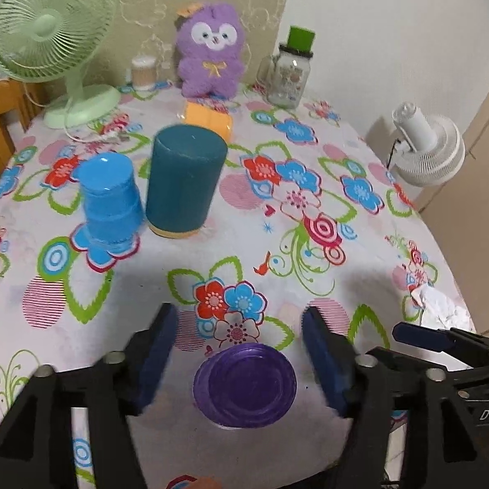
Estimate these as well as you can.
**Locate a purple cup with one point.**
(244, 384)

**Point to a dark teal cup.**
(184, 181)

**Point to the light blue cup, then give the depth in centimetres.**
(110, 198), 20.1 centimeters

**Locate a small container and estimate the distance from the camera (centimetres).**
(144, 73), 43.1 centimeters

